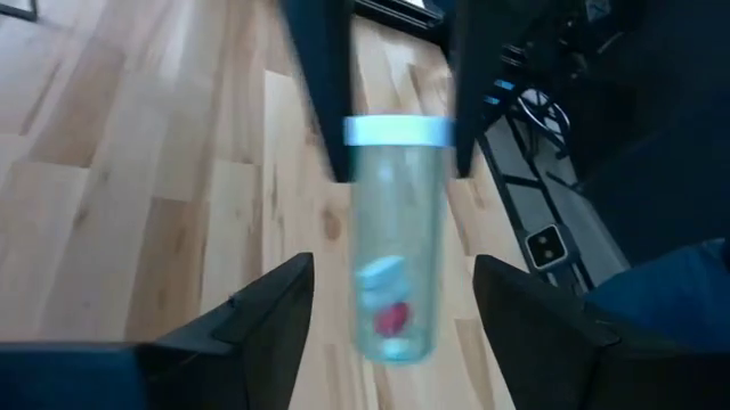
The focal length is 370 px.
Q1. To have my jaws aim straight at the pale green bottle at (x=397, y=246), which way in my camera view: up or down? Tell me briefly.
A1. It has to go up to point at the pale green bottle at (x=397, y=246).

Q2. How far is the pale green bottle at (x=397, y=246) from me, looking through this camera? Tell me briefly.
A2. Approximately 94 mm.

